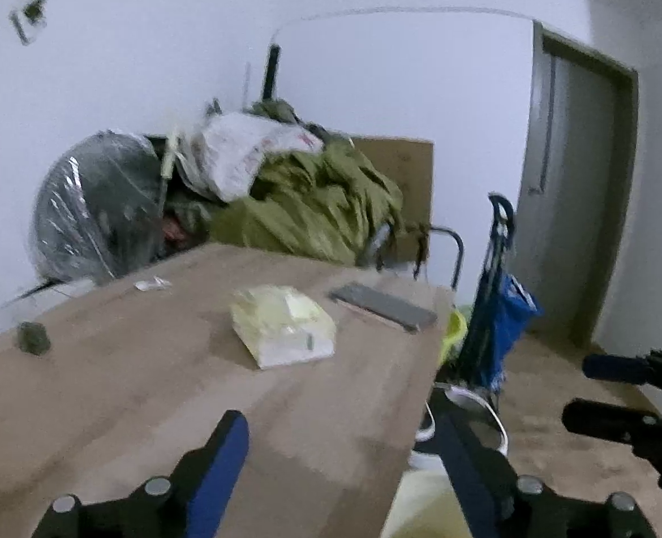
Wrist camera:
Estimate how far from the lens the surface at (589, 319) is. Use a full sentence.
Relative to the camera, the surface at (589, 319) sits at a depth of 214.8 cm.

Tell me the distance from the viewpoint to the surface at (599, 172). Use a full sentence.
In camera coordinates, the surface at (599, 172) has a depth of 198.3 cm.

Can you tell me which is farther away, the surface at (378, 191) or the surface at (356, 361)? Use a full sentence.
Checking the surface at (378, 191) against the surface at (356, 361), the farther from the camera turns out to be the surface at (378, 191).

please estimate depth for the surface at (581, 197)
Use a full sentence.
The camera is separated from the surface at (581, 197) by 205.9 cm.

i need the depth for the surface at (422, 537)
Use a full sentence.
The camera's distance to the surface at (422, 537) comes out to 38.3 cm.

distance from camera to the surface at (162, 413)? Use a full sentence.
The surface at (162, 413) lies at roughly 27.7 cm from the camera.

